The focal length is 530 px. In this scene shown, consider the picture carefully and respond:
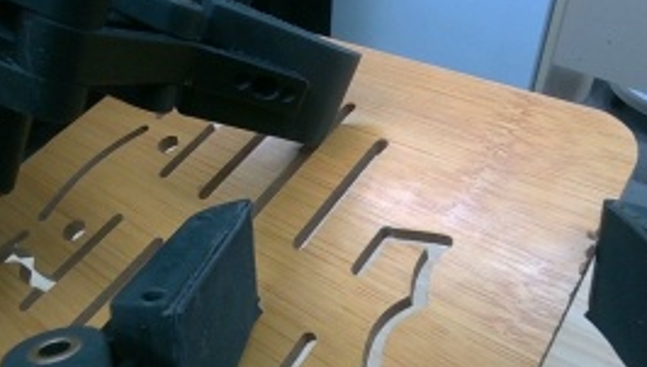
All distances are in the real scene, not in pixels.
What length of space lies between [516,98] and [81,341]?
0.295 feet

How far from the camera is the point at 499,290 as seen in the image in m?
0.082

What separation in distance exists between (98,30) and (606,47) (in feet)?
4.804

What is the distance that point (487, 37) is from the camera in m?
1.481

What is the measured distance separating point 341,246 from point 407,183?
0.057 feet

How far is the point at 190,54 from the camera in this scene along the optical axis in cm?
9.8

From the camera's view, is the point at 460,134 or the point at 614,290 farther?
the point at 460,134

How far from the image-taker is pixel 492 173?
9.5cm

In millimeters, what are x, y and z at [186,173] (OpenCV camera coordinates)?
(-29, -2, 118)

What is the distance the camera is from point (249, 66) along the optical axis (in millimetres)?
106

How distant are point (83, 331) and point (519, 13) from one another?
1.509 meters

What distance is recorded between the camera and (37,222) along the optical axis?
0.120m

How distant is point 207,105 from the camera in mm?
110

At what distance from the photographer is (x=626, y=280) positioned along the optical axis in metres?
0.077

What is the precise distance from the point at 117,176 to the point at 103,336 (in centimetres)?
6.6

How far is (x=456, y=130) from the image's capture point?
0.345ft

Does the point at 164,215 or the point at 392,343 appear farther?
the point at 164,215

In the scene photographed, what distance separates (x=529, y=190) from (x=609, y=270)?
19 mm

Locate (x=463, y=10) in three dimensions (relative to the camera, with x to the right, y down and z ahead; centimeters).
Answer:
(40.3, -49.3, 149.1)

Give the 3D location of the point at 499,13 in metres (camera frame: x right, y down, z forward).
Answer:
(0.487, -0.469, 1.423)
